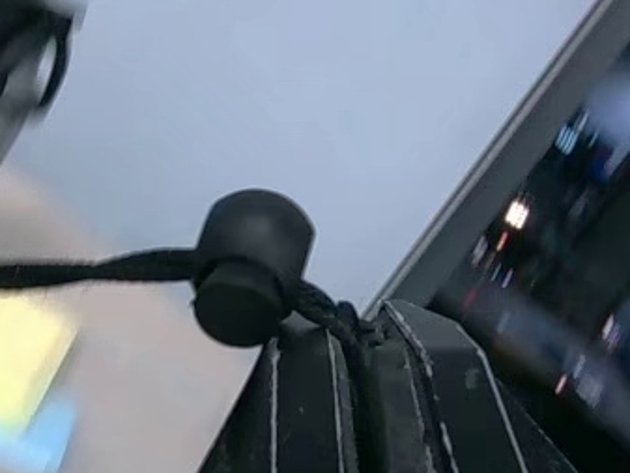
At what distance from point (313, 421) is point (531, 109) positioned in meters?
0.779

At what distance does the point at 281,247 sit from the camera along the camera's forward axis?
0.086 m

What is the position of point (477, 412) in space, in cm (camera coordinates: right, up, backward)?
(1.5, -1.7, -7.0)

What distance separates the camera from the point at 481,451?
2.57 inches

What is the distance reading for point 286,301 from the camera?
0.084m

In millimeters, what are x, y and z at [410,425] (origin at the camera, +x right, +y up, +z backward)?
(9, -18, -70)

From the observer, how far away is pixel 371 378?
0.078m

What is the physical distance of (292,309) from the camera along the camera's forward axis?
0.087 m

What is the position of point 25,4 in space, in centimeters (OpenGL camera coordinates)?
(-15.0, 12.0, -37.2)

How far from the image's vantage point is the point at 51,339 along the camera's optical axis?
41.3cm

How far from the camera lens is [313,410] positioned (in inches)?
2.75

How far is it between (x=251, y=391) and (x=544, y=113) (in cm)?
77.9

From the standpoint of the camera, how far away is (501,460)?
65 millimetres

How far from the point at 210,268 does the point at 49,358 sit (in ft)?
1.128

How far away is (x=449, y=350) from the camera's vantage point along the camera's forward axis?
79mm
